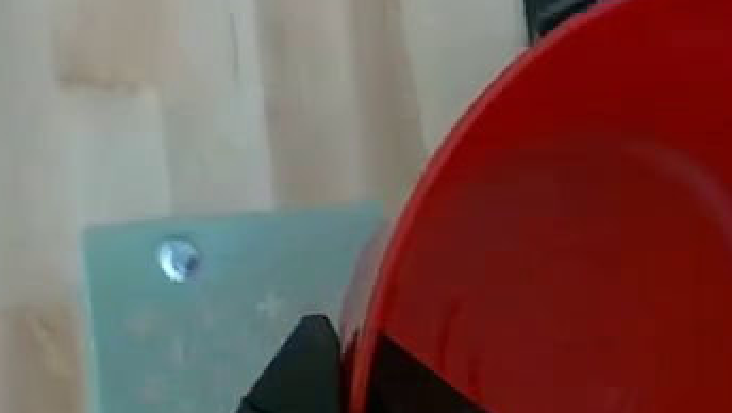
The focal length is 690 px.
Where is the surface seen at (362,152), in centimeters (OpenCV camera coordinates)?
(-0.3, -2.5, 32.8)

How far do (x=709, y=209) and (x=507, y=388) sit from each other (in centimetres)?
5.6

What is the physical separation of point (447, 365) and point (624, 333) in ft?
0.128

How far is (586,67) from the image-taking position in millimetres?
124

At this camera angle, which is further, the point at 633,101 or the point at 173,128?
the point at 173,128

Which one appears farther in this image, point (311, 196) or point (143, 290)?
point (311, 196)

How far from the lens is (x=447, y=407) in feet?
0.253

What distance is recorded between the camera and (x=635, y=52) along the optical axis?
0.123m

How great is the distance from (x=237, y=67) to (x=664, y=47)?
0.720 ft

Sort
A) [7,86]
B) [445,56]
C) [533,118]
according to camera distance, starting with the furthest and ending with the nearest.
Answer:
[445,56] → [7,86] → [533,118]

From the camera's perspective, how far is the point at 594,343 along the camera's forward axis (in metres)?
0.146

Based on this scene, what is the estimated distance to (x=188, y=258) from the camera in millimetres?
163

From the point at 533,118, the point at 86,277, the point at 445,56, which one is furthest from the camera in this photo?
the point at 445,56

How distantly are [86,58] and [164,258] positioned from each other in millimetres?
165

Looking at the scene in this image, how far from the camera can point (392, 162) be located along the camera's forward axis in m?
0.332

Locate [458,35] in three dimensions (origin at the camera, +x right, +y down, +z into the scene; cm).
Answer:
(4.4, -8.4, 35.1)

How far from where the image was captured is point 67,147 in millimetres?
281

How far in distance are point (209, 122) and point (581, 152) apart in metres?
0.199

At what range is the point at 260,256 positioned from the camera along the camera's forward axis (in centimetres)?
16.9

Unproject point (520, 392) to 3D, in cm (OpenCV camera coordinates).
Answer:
(3.1, 3.8, 14.2)

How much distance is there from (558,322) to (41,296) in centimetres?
21.5

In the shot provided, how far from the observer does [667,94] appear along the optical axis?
0.134 meters

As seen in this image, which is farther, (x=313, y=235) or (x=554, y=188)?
(x=313, y=235)
